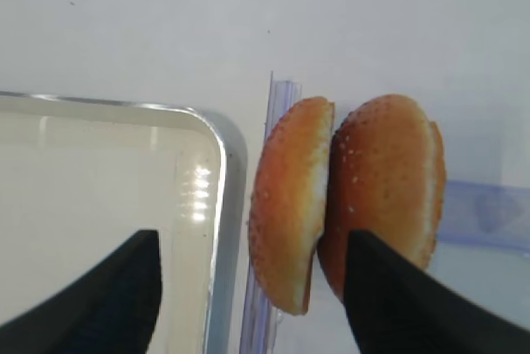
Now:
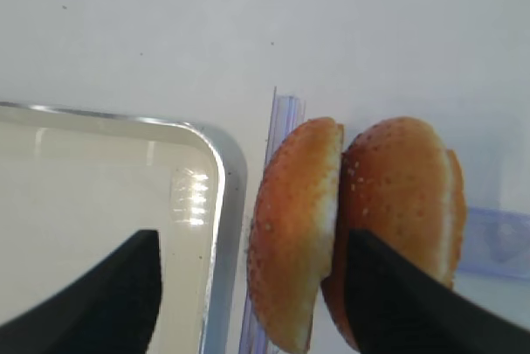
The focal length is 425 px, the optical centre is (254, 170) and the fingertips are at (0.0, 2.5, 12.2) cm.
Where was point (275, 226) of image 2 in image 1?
[273, 194]
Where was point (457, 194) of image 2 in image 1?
[438, 160]
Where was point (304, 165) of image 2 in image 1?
[297, 138]
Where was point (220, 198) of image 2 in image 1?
[222, 179]
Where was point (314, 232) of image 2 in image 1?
[308, 196]
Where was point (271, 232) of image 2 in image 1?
[269, 200]
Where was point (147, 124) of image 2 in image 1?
[152, 110]
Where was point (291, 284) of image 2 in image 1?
[288, 245]
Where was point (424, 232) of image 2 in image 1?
[408, 194]
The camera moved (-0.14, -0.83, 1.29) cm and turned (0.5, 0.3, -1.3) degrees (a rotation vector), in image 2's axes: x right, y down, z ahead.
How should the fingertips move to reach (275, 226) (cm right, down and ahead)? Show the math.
Same point in image 1: (273, 194)
Lens distortion: small
Corrected for the turn = (273, 194) rotated by (-0.5, -0.3, 1.3) degrees = (270, 198)
Parallax in y = 198 - 226 = -28 px
Pixels from centre = 198 - 170 = 28 px
Depth = (focal length * move down - pixels from centre * move ahead) / parallax = (425 * (-0.83) - 28 * 1.29) / (-28) = (-352.75 - 36.12) / (-28) = -388.87 / (-28) = 13.9 cm
Right of the camera = (x - centre x) * depth / focal length = (275 - 254) * 13.9 / 425 = 0.7 cm
Down from the camera = (y - centre y) * depth / focal length = (226 - 170) * 13.9 / 425 = 1.8 cm
Offset = (right, down, depth) - fingertips = (0.7, 1.8, 13.9) - (0.0, 2.5, 12.2) = (0.7, -0.7, 1.7) cm
Between the fingers? no
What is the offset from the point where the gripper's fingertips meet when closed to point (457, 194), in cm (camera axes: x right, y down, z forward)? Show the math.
Same point in image 1: (438, 160)
Lens distortion: small
Corrected for the turn = (438, 160) rotated by (-0.5, -0.3, 1.3) degrees = (435, 168)
Parallax in y = 168 - 194 = -26 px
Pixels from centre = 168 - 170 = -2 px
Depth = (focal length * move down - pixels from centre * move ahead) / parallax = (425 * (-0.83) - (-2) * 1.29) / (-26) = (-352.75 - (-2.58)) / (-26) = -350.17 / (-26) = 13.5 cm
Right of the camera = (x - centre x) * depth / focal length = (457 - 254) * 13.5 / 425 = 6.4 cm
Down from the camera = (y - centre y) * depth / focal length = (194 - 170) * 13.5 / 425 = 0.8 cm
Offset = (right, down, depth) - fingertips = (6.4, 0.8, 13.5) - (0.0, 2.5, 12.2) = (6.4, -1.7, 1.3) cm
Between the fingers? no
